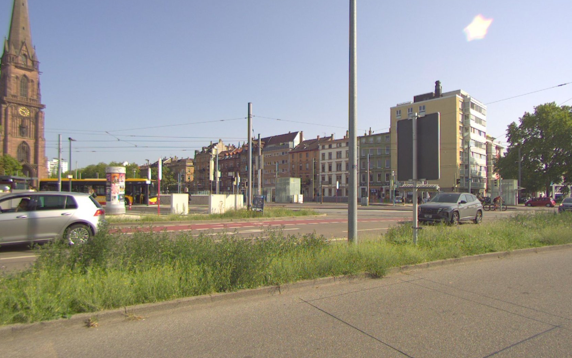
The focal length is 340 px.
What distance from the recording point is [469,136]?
252ft

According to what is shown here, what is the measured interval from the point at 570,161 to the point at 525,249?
249ft

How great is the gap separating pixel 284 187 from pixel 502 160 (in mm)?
48506

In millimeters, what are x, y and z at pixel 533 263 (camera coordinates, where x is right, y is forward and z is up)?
(4973, 6766, -1641)

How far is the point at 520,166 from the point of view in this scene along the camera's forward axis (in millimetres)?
67586

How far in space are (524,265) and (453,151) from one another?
7480cm

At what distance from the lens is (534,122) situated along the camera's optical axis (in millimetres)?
70025

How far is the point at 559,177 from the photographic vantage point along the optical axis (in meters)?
75.7

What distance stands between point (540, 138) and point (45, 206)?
8344 centimetres

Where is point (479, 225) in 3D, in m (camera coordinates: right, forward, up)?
(6.43, 11.19, -1.49)

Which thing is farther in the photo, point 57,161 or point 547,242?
point 57,161

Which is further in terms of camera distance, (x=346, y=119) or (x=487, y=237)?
(x=487, y=237)

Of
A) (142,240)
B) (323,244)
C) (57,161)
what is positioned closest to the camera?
(142,240)

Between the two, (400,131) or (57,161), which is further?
(57,161)

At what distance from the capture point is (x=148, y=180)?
34.0m

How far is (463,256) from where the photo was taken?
712cm

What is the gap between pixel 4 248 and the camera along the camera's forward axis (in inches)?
328

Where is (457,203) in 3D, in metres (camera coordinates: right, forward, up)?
(8.61, 16.99, -1.18)

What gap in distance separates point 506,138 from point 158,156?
78.2m

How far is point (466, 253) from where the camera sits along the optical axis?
23.5ft

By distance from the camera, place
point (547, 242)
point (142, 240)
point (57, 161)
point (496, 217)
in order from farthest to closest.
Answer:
point (57, 161) → point (496, 217) → point (547, 242) → point (142, 240)

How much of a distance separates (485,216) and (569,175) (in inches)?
2863

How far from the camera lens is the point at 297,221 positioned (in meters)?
15.9
